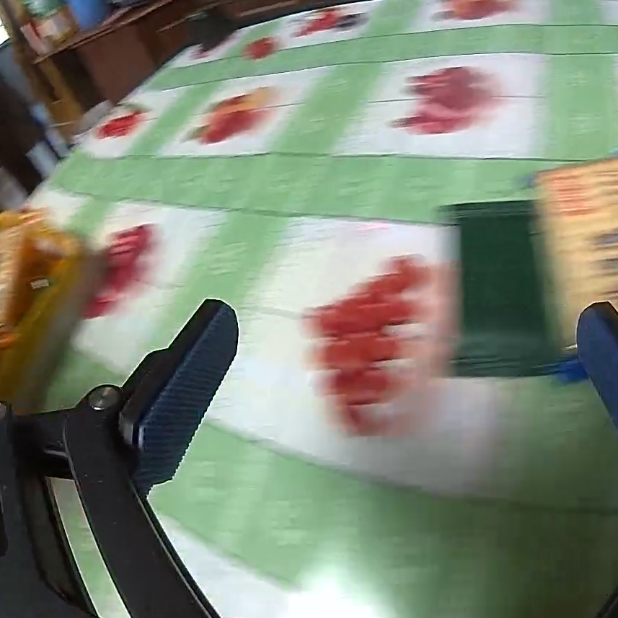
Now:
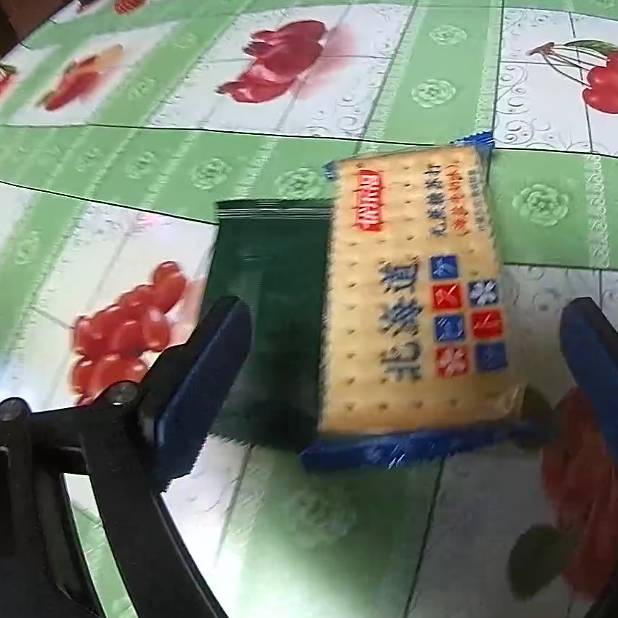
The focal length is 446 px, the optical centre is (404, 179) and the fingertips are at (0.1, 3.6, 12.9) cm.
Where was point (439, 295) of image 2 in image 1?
out of view
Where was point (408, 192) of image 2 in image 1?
[595, 189]
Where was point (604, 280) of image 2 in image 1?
out of view
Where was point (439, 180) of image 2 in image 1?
[615, 180]
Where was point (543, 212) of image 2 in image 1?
out of view
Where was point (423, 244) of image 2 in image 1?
out of view
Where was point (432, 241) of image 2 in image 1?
out of view
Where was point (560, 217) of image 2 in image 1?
out of view
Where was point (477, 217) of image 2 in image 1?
out of view
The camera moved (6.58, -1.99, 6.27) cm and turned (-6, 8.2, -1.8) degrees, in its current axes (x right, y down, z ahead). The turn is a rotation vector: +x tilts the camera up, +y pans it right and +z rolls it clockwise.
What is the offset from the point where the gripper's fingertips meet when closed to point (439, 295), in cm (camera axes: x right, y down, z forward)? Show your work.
In image 1: out of view, so can't triangulate
Estimated depth ~ 13.0 cm
Right of the camera = (x - centre x) * depth / focal length = (439 - 404) * 13.0 / 446 = 1.0 cm
Down from the camera = (y - centre y) * depth / focal length = (295 - 179) * 13.0 / 446 = 3.4 cm
From the fingertips = (right, down, depth) - fingertips = (1.0, 3.4, 13.0) - (0.1, 3.6, 12.9) = (0.9, -0.2, 0.1) cm
Between the fingers? yes
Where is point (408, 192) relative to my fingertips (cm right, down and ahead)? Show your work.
In image 1: (595, 189)
Lens distortion: too large to triangulate
Estimated depth ~ 15.8 cm
Right of the camera = (x - centre x) * depth / focal length = (408 - 404) * 15.8 / 446 = 0.1 cm
Down from the camera = (y - centre y) * depth / focal length = (192 - 179) * 15.8 / 446 = 0.5 cm
From the fingertips = (right, down, depth) - fingertips = (0.1, 0.5, 15.8) - (0.1, 3.6, 12.9) = (0.0, -3.1, 2.9) cm
Between the fingers? no
